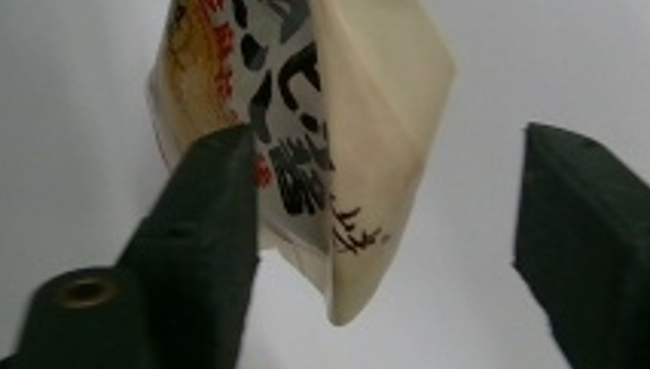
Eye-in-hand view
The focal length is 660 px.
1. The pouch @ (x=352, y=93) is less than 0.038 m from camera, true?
no
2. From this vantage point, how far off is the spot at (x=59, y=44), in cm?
27.0 cm from the camera.
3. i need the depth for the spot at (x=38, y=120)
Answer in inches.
Around 10.2 in.
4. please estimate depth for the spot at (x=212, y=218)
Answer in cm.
Around 7.5 cm.
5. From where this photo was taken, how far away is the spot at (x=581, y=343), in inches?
3.2 in or so.
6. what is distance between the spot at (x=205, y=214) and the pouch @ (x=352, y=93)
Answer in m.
The distance is about 0.025 m.
